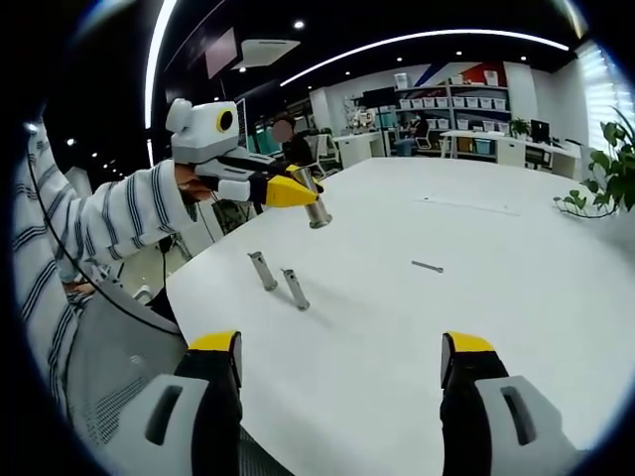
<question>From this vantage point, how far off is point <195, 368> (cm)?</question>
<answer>8.7 centimeters</answer>
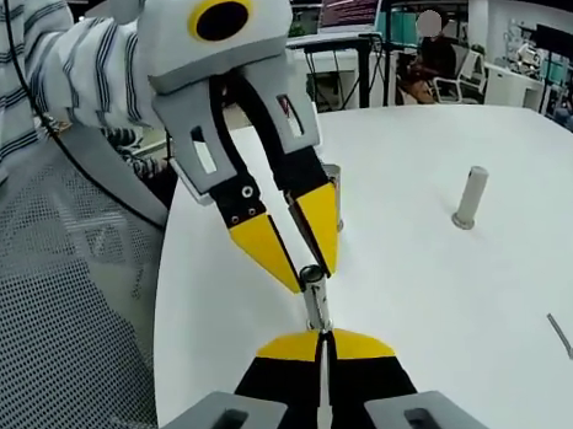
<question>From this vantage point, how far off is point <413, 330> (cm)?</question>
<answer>15.7 centimeters</answer>
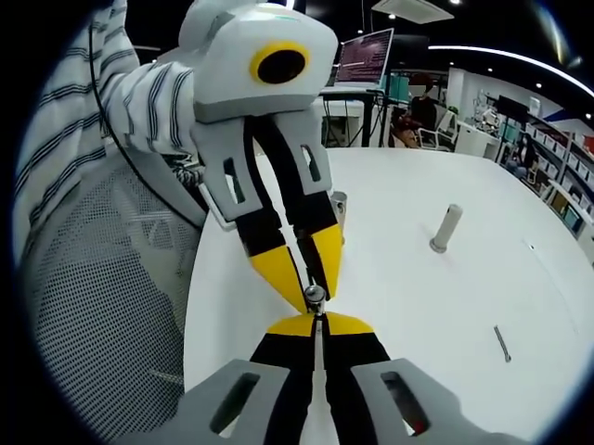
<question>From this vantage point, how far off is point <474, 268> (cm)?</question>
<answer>19.1 centimeters</answer>
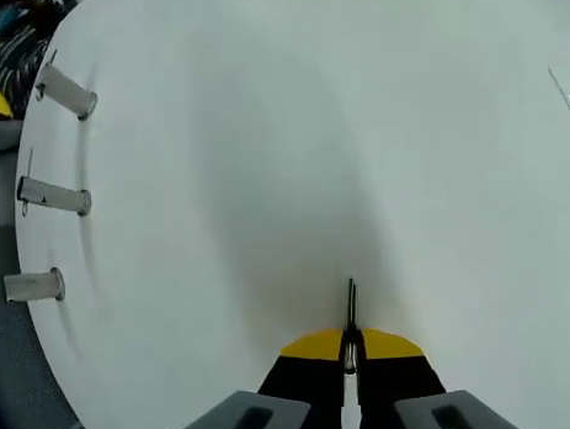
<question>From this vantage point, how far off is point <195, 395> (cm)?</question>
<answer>12.6 centimeters</answer>
